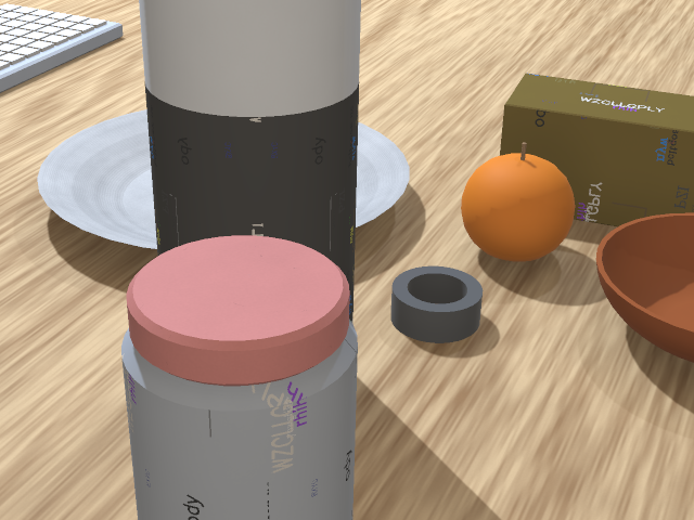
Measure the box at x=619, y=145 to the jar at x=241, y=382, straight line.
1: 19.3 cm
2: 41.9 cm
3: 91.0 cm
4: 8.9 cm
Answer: 2: 41.9 cm
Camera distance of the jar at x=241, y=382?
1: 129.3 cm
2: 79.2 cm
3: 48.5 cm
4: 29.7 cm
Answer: 4: 29.7 cm
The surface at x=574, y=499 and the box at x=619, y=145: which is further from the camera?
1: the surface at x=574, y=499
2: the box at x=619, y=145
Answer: 2: the box at x=619, y=145
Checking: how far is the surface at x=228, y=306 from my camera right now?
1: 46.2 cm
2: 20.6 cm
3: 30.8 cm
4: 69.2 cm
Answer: 3: 30.8 cm
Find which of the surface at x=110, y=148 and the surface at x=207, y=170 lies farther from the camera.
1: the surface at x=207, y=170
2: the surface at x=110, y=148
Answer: 2: the surface at x=110, y=148
